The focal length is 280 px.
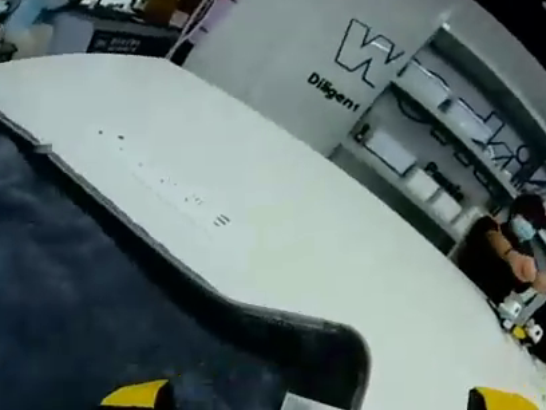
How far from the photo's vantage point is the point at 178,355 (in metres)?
0.167

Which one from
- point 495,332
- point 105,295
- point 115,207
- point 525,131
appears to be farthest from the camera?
point 525,131

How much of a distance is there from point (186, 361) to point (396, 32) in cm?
267.2

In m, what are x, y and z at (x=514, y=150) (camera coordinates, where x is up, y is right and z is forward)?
(0.646, 2.156, 1.893)

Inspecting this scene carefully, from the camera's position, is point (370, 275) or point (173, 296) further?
point (370, 275)

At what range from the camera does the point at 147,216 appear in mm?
271

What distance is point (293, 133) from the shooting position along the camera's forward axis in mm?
2546

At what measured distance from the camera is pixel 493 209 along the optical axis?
6.895ft

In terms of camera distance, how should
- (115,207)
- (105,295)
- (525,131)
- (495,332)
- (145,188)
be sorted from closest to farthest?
(105,295)
(115,207)
(145,188)
(495,332)
(525,131)

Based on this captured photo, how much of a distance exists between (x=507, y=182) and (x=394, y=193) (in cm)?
102.1

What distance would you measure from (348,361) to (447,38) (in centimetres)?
218.8

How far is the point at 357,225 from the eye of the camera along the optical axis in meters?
0.548

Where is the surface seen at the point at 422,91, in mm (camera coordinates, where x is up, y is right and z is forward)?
(919, 1071, 1828)

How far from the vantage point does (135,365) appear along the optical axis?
5.76 inches

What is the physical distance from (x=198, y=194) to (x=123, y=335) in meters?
0.212

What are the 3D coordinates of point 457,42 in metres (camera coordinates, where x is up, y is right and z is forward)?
(1.215, 1.165, 1.421)

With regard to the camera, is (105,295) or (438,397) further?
(438,397)

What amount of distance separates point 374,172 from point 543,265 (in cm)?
210.9

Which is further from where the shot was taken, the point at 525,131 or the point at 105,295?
the point at 525,131

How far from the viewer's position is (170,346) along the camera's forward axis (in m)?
0.170

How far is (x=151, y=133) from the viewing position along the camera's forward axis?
0.413m

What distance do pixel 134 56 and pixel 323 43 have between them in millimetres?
1910

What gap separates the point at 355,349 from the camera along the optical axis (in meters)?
0.180
